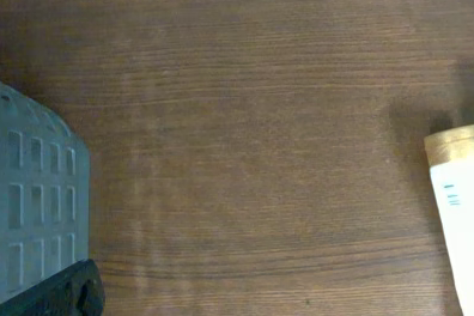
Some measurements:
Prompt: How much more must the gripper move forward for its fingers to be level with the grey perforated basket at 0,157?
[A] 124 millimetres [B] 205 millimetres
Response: A

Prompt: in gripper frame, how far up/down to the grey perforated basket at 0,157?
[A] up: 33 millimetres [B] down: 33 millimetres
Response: B

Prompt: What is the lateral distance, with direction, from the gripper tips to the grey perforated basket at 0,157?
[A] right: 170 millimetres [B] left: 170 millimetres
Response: B

